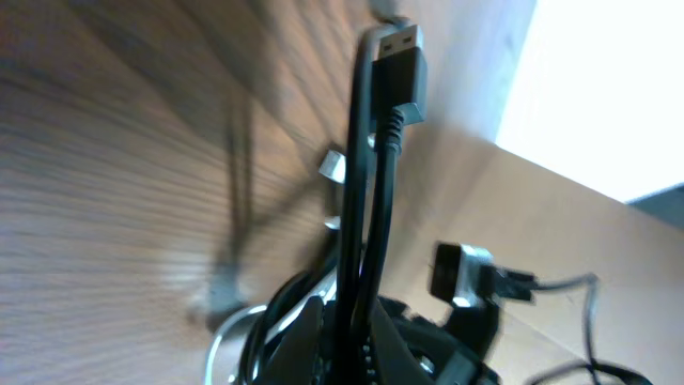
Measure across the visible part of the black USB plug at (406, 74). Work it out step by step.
True span: about 1.7 cm
Opposite edges: (372, 75), (426, 74)
Span in the image = sqrt((426 - 372)^2 + (75 - 74)^2) = 54 px
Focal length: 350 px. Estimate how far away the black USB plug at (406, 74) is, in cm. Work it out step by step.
Depth = focal length * true span / span in the image = 350 * 1.7 / 54 = 11.0 cm
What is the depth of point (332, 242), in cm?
25.1
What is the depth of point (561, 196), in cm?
95.2
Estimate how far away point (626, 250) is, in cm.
88.8
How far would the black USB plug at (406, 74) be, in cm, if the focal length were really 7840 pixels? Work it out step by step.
Depth = focal length * true span / span in the image = 7840 * 1.7 / 54 = 246.8 cm
